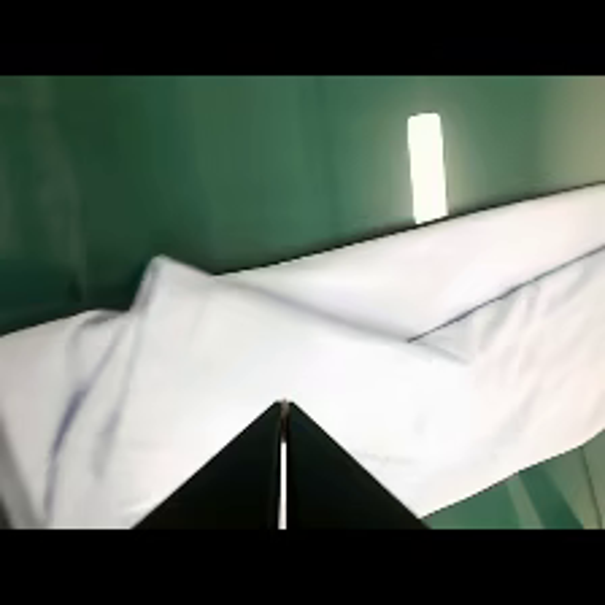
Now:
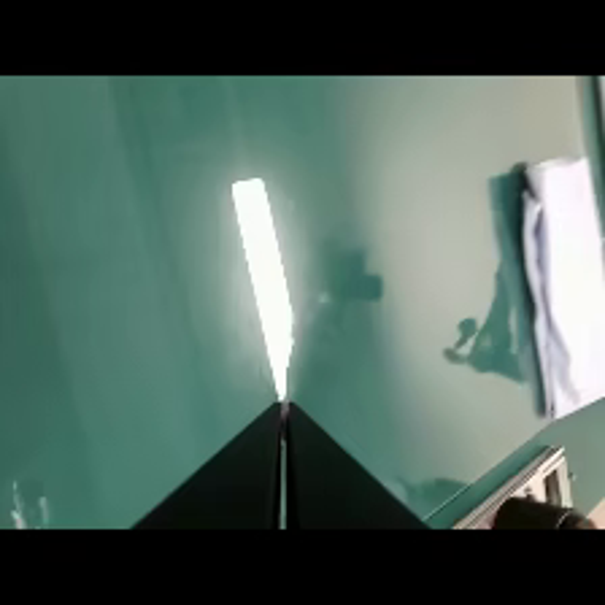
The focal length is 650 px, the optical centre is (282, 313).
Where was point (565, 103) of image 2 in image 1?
out of view
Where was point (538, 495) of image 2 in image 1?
out of view
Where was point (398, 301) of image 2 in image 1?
out of view
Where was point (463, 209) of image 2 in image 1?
out of view
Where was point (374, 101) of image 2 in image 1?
out of view
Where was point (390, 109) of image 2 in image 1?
out of view
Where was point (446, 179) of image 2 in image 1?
out of view
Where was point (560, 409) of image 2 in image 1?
out of view
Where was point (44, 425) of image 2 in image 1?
out of view
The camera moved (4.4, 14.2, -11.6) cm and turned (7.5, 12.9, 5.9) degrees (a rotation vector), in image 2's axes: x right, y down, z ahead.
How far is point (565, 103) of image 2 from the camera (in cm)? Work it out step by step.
In image 1: out of view, so can't triangulate
Depth by eye ≈ 90.5 cm
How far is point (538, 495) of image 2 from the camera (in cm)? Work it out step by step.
In image 1: out of view, so can't triangulate
Depth by eye ≈ 80.5 cm
